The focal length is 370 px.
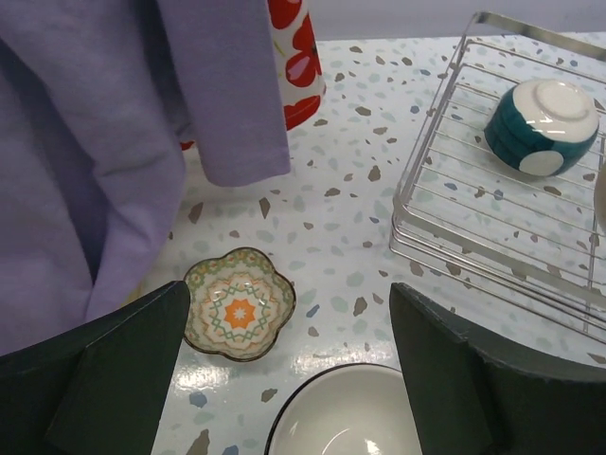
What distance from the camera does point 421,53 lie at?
554mm

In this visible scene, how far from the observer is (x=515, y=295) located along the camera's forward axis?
1.231 ft

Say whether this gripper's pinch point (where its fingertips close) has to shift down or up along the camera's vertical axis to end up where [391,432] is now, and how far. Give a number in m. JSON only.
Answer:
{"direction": "down", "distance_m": 0.115}

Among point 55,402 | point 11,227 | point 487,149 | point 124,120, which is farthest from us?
point 487,149

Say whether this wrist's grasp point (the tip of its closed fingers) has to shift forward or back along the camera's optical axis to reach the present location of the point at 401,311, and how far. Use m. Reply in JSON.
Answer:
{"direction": "back", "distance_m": 0.019}

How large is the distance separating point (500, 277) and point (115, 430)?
0.384 metres

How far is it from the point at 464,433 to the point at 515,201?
417 mm

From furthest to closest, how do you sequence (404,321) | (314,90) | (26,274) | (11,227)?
(314,90) > (26,274) > (11,227) > (404,321)

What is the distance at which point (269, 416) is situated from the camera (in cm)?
30.8

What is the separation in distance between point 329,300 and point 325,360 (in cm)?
5.7

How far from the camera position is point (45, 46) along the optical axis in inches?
6.21

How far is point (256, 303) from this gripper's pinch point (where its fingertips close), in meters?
0.207

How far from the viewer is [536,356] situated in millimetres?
76

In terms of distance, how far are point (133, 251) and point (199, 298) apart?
0.276 feet

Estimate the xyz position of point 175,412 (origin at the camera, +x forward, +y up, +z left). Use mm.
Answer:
(305, -152, 111)

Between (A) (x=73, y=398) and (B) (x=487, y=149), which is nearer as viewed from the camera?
(A) (x=73, y=398)

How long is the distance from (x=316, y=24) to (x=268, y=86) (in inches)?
16.46

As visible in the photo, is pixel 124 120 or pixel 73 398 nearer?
pixel 73 398

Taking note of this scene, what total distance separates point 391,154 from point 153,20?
318 mm

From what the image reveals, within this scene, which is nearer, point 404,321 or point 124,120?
point 404,321

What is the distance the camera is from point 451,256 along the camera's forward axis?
1.286ft

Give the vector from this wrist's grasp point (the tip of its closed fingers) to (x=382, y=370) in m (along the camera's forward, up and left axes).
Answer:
(0.083, -0.063, -0.054)

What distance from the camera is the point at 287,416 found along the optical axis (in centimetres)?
22.0

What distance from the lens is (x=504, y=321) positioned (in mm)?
361

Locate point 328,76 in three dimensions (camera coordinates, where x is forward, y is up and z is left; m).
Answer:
(0.515, 0.216, -0.027)

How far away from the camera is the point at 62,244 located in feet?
0.796

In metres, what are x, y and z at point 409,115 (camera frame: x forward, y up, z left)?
(0.489, 0.153, -0.134)
